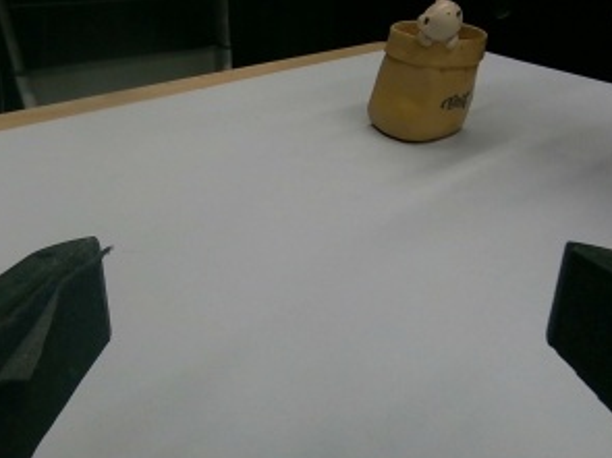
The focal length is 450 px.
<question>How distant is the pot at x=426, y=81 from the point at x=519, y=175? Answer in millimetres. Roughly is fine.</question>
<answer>95 mm</answer>
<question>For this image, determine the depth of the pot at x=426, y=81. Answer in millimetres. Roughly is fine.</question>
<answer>335 mm</answer>
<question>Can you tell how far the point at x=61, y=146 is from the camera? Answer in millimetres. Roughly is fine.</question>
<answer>329 mm</answer>
